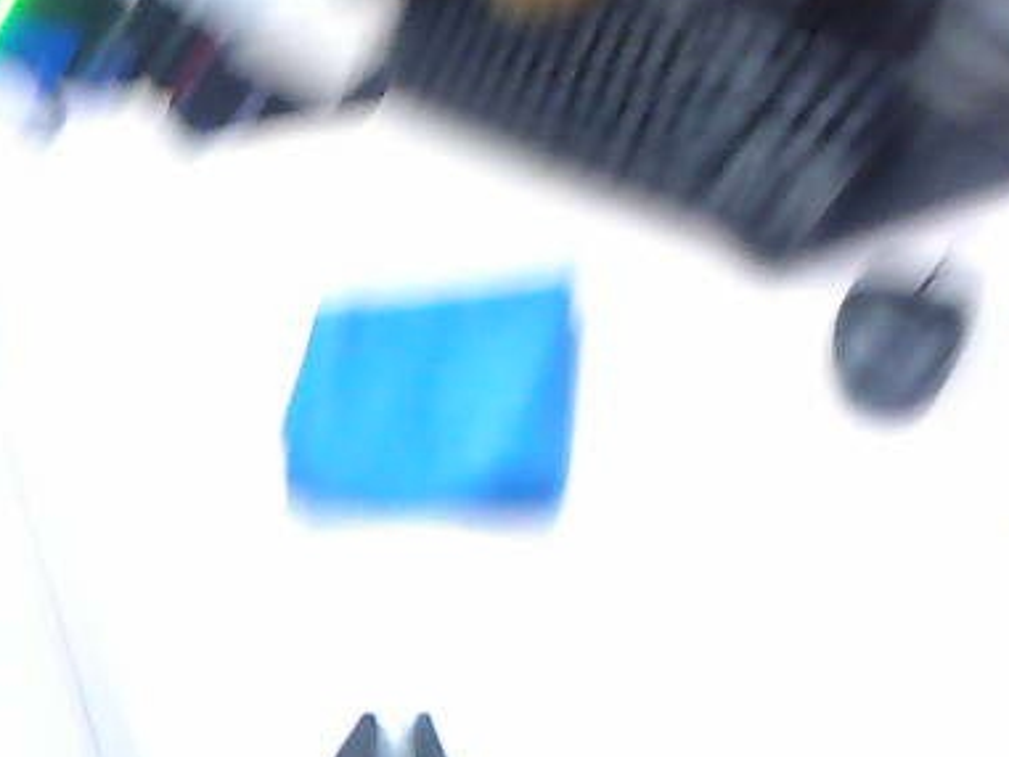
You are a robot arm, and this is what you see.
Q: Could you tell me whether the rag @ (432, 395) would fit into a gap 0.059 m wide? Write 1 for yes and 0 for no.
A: 0
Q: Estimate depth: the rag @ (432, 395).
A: Roughly 60.3 cm.
